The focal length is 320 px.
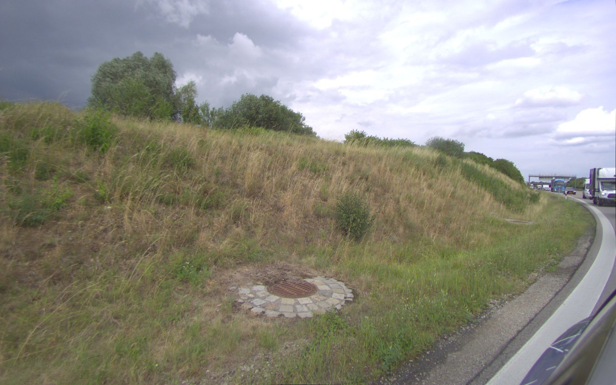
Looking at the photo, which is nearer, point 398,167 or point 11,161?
point 11,161

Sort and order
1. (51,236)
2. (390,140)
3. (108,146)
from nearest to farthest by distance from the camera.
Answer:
(51,236) → (108,146) → (390,140)

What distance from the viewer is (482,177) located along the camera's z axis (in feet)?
77.5

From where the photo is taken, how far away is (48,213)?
15.9 feet

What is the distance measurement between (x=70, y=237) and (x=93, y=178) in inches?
63.8

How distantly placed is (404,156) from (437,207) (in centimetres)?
540

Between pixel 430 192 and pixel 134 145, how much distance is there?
11890mm

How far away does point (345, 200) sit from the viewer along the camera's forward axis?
8787 mm

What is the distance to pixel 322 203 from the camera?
9114 mm

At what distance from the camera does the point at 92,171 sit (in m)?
6.16

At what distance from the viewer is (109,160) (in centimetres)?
634

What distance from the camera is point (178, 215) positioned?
245 inches

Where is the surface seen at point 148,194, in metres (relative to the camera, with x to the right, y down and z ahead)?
(-2.79, 0.10, 5.73)

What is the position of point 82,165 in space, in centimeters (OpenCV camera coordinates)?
(-431, -45, 621)

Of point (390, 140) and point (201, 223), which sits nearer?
point (201, 223)

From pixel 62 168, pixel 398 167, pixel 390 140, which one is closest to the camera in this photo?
pixel 62 168

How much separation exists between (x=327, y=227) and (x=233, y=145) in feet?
12.4

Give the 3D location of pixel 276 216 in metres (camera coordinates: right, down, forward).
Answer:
(-0.62, 0.59, 7.14)

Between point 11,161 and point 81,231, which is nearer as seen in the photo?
point 81,231

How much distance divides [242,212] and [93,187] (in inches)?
110

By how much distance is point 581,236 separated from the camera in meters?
10.3

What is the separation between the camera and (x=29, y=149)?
5874 millimetres

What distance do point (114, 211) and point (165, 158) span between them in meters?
2.17
